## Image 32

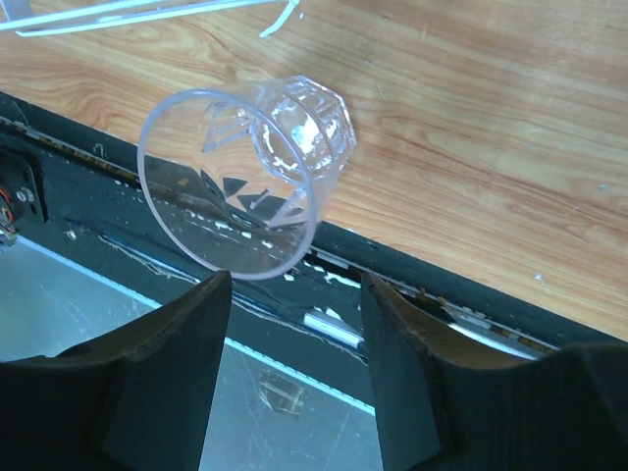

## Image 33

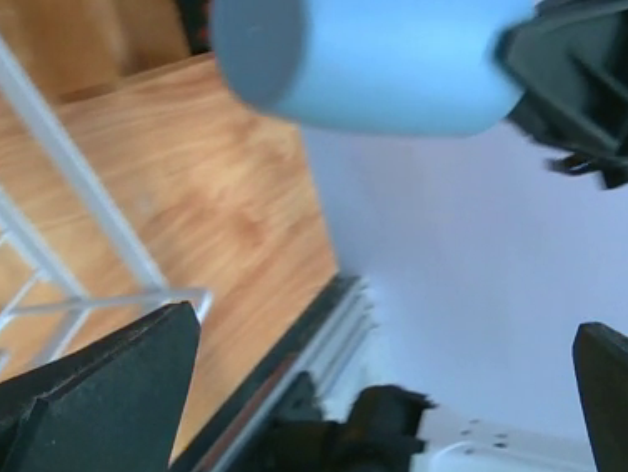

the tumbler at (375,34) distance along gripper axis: 9.3 centimeters.
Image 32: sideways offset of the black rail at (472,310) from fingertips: Right: 11.5 centimeters.
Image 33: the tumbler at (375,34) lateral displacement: Left: 0.4 centimeters.
